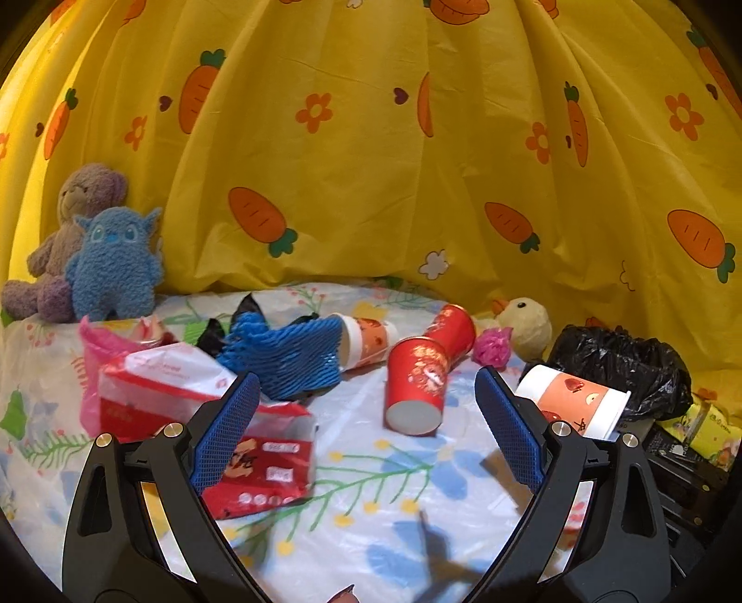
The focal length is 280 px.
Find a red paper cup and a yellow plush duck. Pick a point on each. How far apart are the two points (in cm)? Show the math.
Red paper cup: pixel (418, 361), depth ≈ 26.4 cm
Yellow plush duck: pixel (524, 315), depth ≈ 51.5 cm
Gap across the image ≈ 27.3 cm
Depth gap = 51.5 - 26.4 = 25.1 cm
Distance = √(gap across the image² + depth gap²) = √(27.3² + 25.1²) = 37.1 cm
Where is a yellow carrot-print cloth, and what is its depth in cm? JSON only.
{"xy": [550, 151], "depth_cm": 43.0}
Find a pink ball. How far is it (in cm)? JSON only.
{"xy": [493, 350], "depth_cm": 35.5}
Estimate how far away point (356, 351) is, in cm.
31.3
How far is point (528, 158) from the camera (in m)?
0.457
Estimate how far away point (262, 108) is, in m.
0.426
